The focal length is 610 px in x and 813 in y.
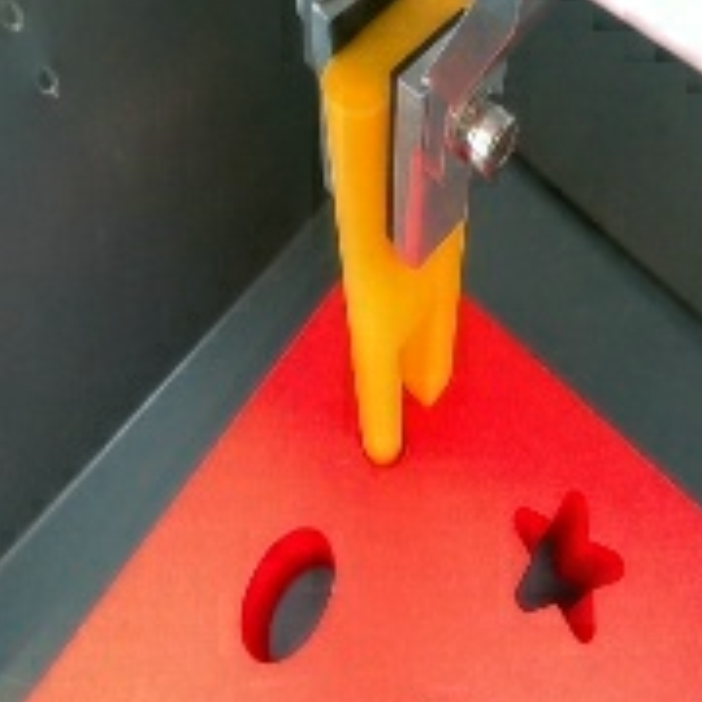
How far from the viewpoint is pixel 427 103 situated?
0.108 meters

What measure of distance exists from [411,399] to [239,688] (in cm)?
9.1

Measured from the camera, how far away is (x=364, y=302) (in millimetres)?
153

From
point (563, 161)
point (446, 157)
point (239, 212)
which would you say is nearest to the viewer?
point (446, 157)

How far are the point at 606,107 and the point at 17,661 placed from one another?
325 mm

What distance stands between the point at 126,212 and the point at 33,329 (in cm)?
5.0

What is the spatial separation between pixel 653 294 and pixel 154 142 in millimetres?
238

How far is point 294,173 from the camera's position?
30.3cm

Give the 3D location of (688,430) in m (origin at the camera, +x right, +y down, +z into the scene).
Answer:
(0.152, 0.027, 0.270)

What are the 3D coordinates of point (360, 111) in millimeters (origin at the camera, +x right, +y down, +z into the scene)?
(2, -34, 114)

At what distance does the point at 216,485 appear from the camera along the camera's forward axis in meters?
0.217

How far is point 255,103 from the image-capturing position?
0.894 feet

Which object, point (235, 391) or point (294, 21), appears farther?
point (235, 391)

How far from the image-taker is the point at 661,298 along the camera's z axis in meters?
0.293

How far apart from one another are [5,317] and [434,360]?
0.164 meters

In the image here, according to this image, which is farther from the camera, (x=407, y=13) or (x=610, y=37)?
(x=610, y=37)

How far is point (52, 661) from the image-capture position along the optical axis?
25.5 centimetres

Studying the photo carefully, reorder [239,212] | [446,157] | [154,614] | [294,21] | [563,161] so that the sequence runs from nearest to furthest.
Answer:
[446,157] < [154,614] < [294,21] < [239,212] < [563,161]

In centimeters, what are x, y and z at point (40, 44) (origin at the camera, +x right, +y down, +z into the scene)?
(-10.7, -7.9, 20.6)

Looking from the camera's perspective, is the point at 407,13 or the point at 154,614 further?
the point at 154,614

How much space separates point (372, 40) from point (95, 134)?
15.2 cm

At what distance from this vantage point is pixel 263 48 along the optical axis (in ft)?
0.867

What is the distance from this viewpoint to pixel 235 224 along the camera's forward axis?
290 millimetres
